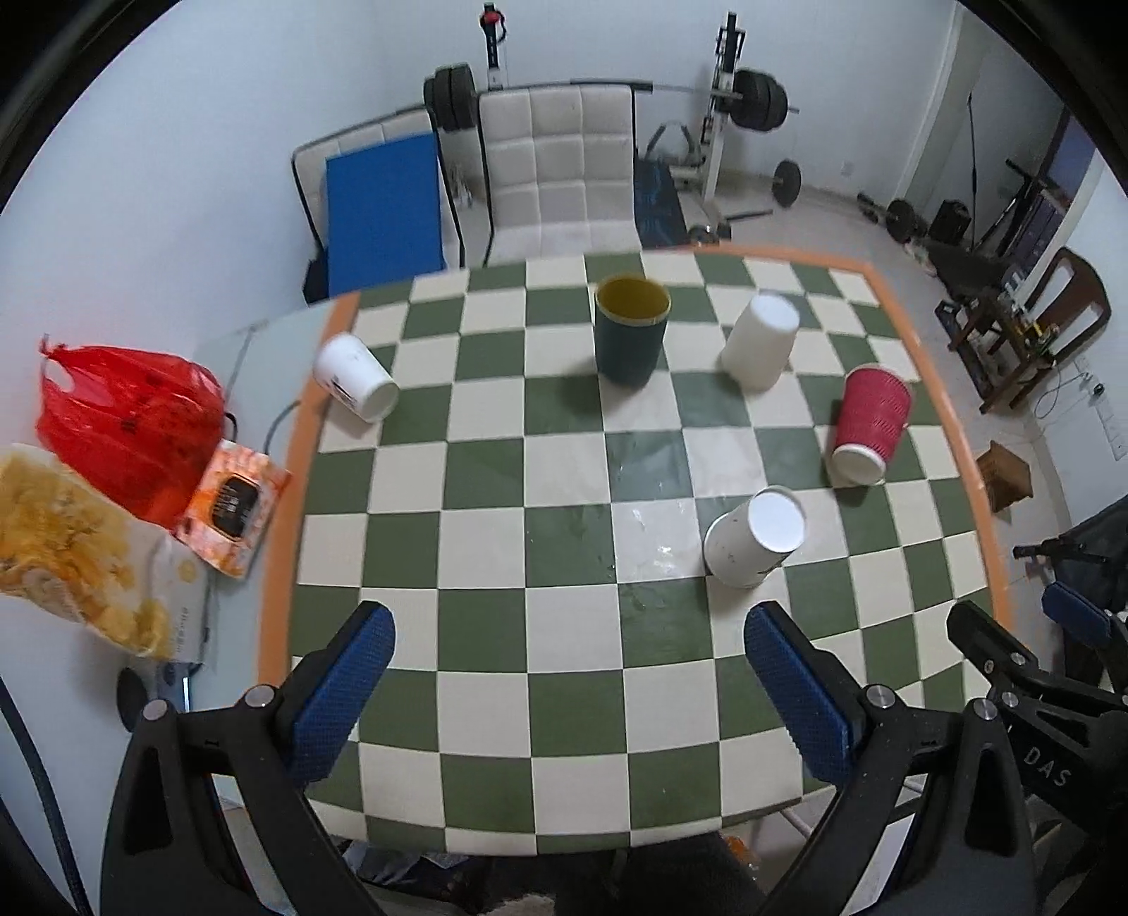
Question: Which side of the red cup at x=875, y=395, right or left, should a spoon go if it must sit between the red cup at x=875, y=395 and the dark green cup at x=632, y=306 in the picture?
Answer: Left

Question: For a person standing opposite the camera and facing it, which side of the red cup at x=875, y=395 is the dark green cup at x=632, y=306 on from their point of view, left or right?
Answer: Right

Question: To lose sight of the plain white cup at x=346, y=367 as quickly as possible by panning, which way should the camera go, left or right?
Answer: Right

